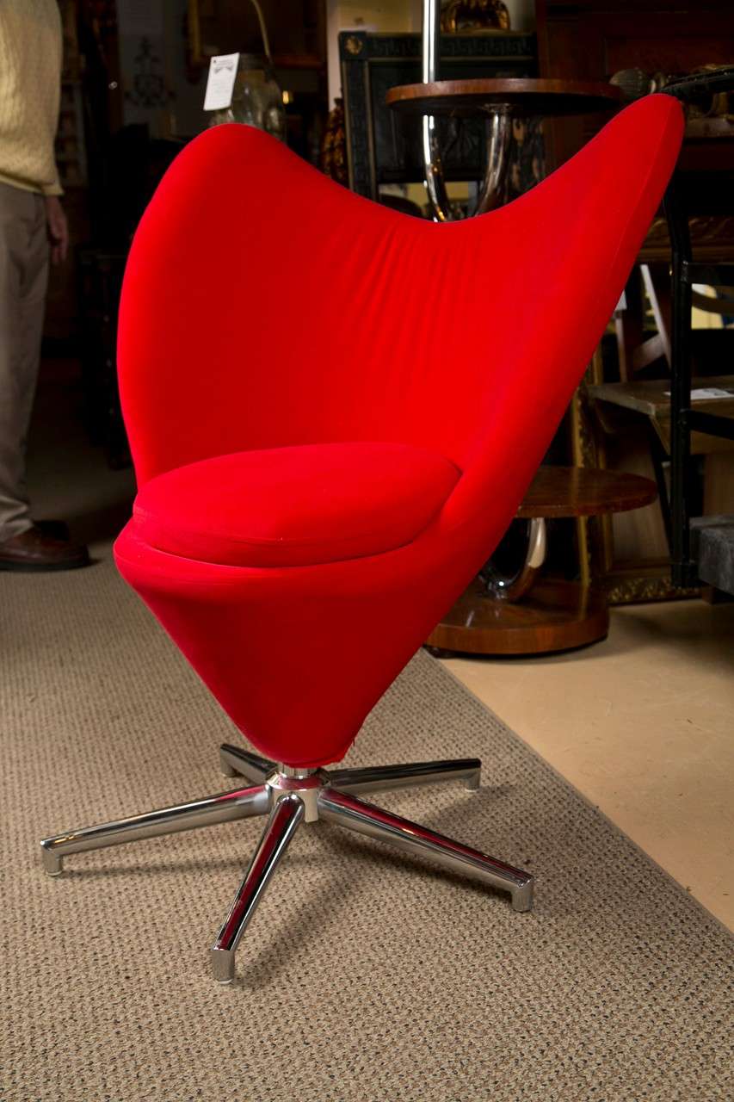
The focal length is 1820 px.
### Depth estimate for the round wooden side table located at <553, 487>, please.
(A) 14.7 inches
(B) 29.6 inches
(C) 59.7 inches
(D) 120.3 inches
D

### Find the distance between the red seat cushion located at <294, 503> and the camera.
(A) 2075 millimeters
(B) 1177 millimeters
A

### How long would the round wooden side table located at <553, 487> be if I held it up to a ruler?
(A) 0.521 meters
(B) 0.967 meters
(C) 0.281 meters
B

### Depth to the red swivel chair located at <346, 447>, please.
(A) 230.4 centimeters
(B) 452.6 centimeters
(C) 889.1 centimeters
A

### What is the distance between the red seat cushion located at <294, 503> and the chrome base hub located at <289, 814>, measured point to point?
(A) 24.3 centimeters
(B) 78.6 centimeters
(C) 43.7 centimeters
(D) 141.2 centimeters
C

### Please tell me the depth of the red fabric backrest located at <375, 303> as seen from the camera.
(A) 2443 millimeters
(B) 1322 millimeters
A

